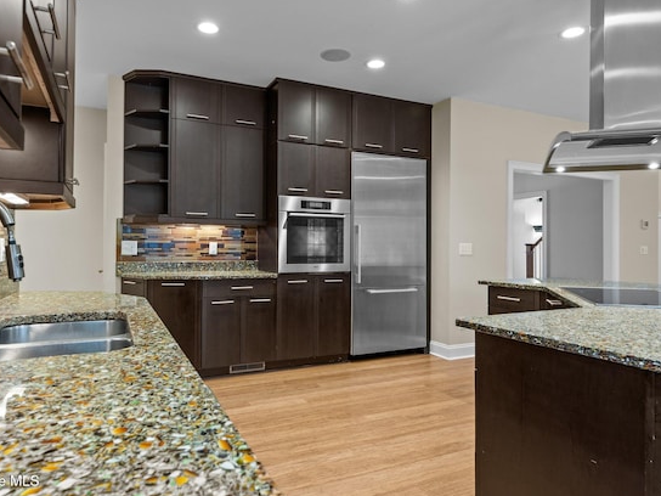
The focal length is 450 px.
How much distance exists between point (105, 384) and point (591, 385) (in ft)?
4.22

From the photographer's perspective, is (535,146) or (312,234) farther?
(535,146)

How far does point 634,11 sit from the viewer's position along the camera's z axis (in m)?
2.47

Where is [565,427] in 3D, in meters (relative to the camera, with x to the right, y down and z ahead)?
(0.71, 0.54, 1.40)

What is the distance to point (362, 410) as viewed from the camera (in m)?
3.07

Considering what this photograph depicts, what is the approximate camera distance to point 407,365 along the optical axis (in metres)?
4.28

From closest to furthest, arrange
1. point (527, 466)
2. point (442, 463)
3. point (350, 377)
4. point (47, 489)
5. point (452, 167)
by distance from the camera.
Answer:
point (47, 489), point (527, 466), point (442, 463), point (350, 377), point (452, 167)

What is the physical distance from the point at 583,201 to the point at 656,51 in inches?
181

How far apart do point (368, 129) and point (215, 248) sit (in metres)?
1.90

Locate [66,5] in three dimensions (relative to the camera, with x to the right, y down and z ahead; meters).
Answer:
(-0.90, -0.82, 1.50)

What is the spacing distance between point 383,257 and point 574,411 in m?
3.14

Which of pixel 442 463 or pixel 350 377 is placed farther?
pixel 350 377

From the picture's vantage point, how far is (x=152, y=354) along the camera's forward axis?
1034mm

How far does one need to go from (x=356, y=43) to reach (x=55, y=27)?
254 cm

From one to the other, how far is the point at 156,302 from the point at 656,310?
3.28m

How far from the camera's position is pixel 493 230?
487 centimetres

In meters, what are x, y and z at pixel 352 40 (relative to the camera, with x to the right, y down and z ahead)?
(0.16, -1.53, 3.32)

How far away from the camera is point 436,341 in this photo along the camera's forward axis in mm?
4702

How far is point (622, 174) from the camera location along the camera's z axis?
18.4 feet

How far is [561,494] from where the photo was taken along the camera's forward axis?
1393mm

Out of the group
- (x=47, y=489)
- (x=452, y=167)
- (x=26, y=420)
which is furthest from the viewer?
(x=452, y=167)

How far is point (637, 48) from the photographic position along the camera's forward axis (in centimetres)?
249

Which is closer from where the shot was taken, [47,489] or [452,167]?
[47,489]
